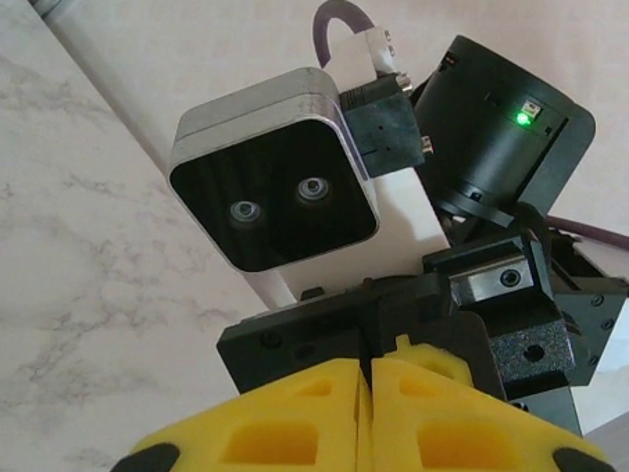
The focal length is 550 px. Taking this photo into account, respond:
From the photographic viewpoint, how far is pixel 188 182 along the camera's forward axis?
12.6 cm

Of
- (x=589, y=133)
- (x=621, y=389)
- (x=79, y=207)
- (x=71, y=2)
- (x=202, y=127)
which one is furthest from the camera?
(x=71, y=2)

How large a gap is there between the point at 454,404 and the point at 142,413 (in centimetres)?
36.0

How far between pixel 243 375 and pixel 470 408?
0.331 feet

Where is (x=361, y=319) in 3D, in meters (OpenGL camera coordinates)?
(0.013, -0.023, -0.152)

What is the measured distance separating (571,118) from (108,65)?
70.9 centimetres

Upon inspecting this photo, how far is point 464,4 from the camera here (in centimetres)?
65.7

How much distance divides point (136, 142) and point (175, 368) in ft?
1.170

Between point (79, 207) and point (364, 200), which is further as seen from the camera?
point (79, 207)

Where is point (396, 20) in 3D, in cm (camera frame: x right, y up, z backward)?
(10.5, 27.5, -67.7)

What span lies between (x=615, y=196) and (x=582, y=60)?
173mm

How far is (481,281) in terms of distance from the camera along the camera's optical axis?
155 millimetres

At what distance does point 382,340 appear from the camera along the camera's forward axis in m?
0.138

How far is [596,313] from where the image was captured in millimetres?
242

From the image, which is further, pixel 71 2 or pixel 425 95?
pixel 71 2

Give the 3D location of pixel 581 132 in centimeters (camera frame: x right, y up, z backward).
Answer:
(10.9, 4.2, -21.1)

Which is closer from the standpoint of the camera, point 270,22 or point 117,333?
point 117,333

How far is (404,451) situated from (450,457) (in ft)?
0.039

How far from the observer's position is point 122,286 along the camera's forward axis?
473 mm

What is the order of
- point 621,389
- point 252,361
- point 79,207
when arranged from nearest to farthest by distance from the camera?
point 252,361, point 79,207, point 621,389

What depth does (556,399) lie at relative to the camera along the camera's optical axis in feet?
0.506

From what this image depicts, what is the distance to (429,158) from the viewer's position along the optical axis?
21.2 centimetres

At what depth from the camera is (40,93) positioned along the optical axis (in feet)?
1.925
